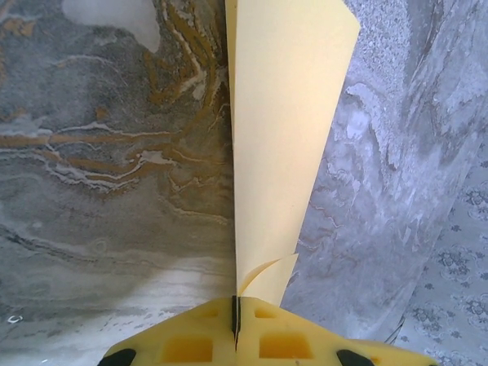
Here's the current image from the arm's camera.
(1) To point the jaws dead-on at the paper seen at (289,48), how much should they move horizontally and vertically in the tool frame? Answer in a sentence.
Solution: The sideways and vertical offset from the gripper's axis to the paper seen at (289,48) is 1.8 centimetres to the right and 7.0 centimetres up.
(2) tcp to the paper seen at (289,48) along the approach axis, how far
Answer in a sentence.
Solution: The approach depth from the fingertips to the paper seen at (289,48) is about 5.0 centimetres.
